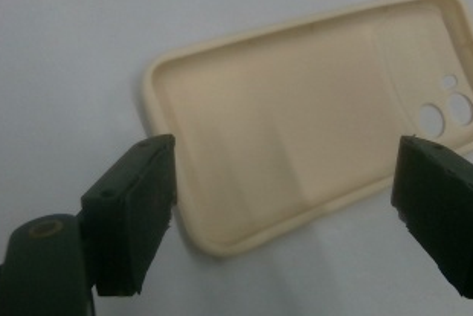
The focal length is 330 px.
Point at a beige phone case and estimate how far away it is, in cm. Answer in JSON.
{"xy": [313, 133], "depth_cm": 14.8}
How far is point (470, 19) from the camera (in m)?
0.170
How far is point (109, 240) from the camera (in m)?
0.064
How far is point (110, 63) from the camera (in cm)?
13.3
